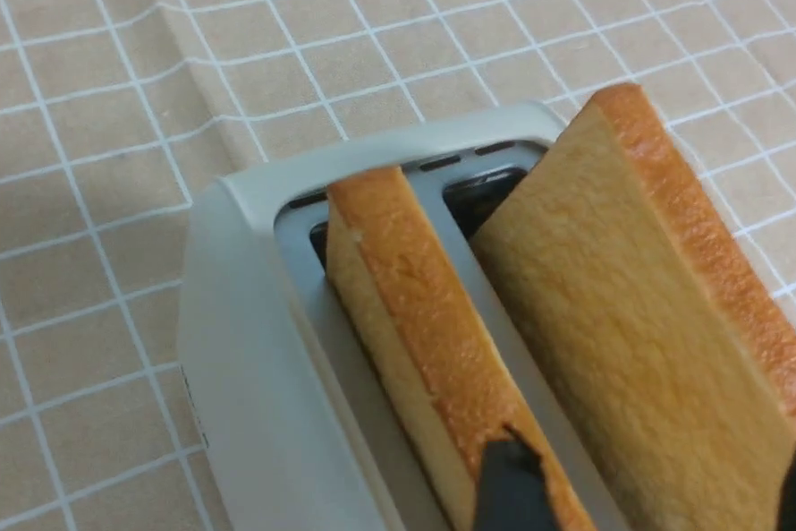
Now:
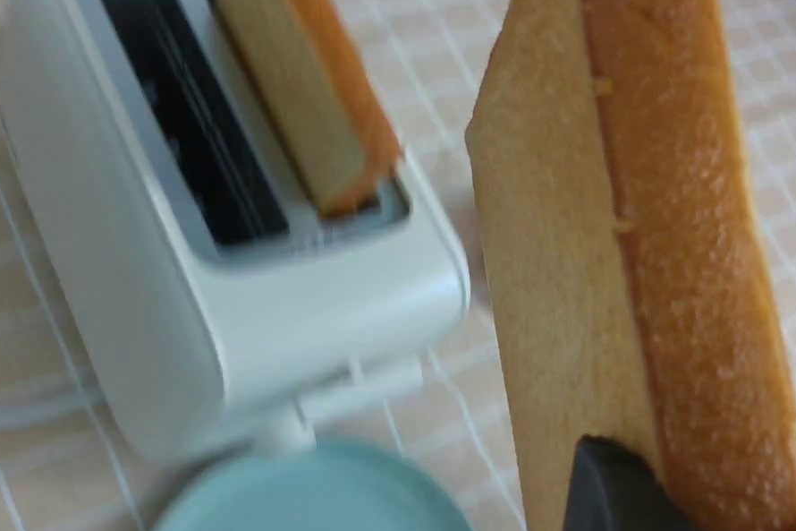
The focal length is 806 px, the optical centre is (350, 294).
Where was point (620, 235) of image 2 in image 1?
moved
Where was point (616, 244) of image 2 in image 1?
moved
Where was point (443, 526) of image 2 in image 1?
out of view
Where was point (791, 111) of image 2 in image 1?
out of view
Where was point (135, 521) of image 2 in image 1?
out of view
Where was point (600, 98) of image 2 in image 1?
moved
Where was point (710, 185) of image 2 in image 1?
moved
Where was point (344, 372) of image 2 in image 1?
out of view
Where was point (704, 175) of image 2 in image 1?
moved
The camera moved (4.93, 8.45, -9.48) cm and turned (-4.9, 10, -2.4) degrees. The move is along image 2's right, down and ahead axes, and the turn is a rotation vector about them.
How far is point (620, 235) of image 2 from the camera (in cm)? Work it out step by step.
Same point in image 1: it moved, so can't triangulate
Estimated depth ~ 9.7 cm
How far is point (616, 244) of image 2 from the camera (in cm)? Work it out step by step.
Same point in image 1: it moved, so can't triangulate
Estimated depth ~ 9.8 cm
